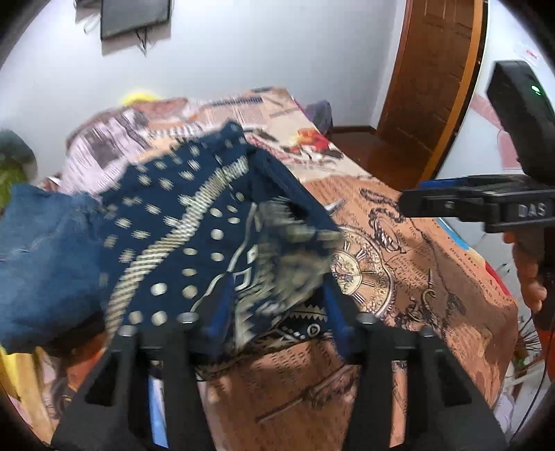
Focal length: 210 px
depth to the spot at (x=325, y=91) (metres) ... 1.478
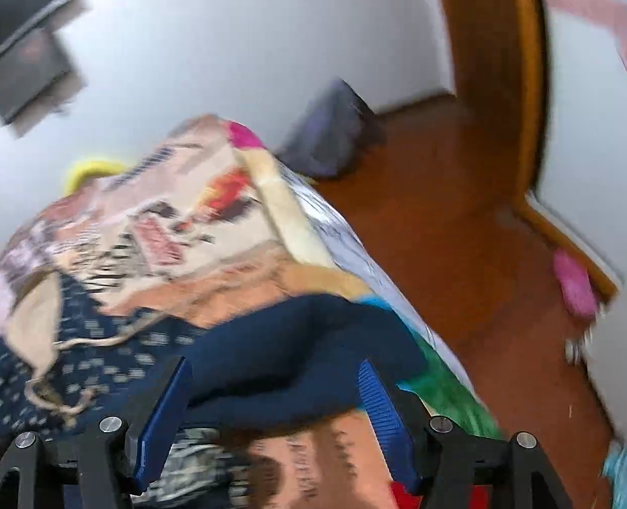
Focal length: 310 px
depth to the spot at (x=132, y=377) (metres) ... 0.221
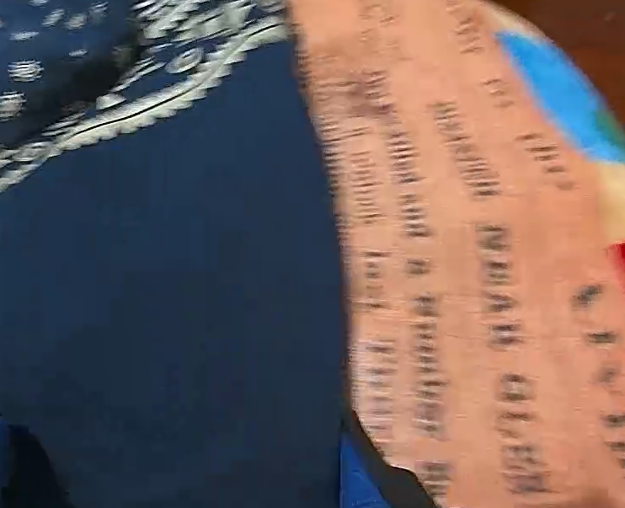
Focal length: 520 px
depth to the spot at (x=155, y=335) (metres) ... 0.117
